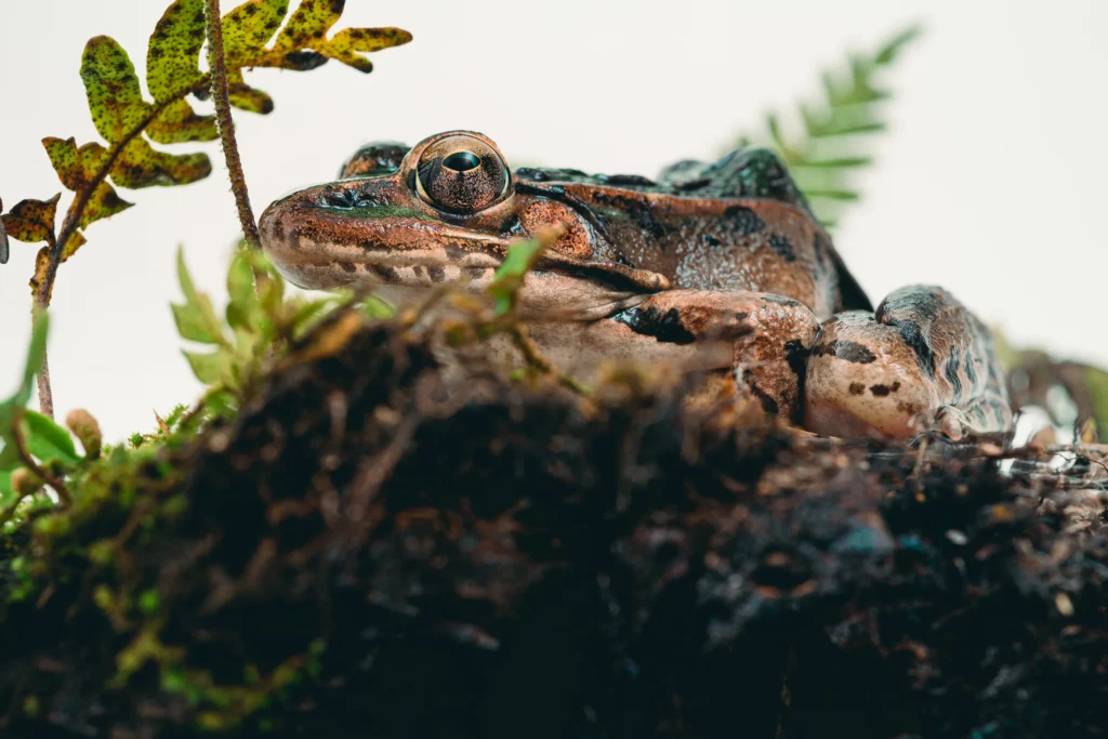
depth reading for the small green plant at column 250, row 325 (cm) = 13.1
